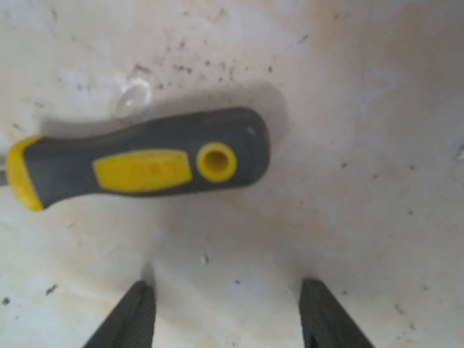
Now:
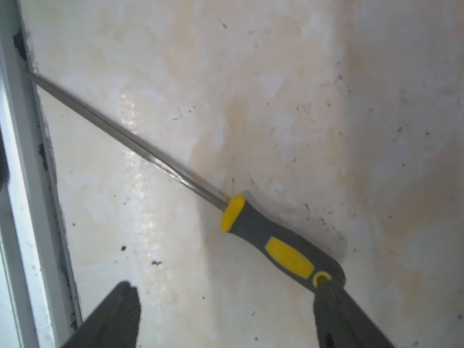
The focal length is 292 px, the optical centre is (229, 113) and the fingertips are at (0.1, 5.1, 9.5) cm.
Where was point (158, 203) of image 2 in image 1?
out of view
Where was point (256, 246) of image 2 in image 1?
[95, 192]
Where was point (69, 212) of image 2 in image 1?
out of view
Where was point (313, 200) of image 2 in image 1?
[142, 50]
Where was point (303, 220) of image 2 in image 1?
[156, 94]
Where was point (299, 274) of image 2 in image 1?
[175, 182]
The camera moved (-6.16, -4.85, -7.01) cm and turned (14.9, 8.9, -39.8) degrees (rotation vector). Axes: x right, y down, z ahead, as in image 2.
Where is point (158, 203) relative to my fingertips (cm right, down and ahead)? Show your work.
In image 1: out of view, so can't triangulate
Estimated depth ≈ 13.9 cm
Right of the camera ≈ -3.4 cm
Down from the camera ≈ 4.0 cm
From the fingertips = (right, down, depth) − fingertips = (-3.4, 4.0, 13.9) − (0.1, 5.1, 9.5) = (-3.5, -1.1, 4.4) cm
Between the fingers? no
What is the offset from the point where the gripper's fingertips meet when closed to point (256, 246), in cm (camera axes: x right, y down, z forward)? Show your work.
In image 1: (95, 192)
Lens distortion: small
With the camera's turn undone = (95, 192) rotated by (-14.9, -8.9, 39.8) degrees = (-24, 142)
Shift in x = -24 − 256 = -280 px
Pixels from centre = -24 − 229 = -253 px
Depth = (focal length × move right − pixels from centre × move ahead) ÷ shift = (292 × (-6.16) − (-253) × (-7.01)) ÷ (-280) = (-1798.72 − 1773.53) ÷ (-280) = -3572.25 ÷ (-280) = 12.8 cm
Right of the camera ≈ 1.2 cm
Down from the camera ≈ 5.4 cm
From the fingertips = (right, down, depth) − fingertips = (1.2, 5.4, 12.8) − (0.1, 5.1, 9.5) = (1.1, 0.3, 3.3) cm
Between the fingers? no
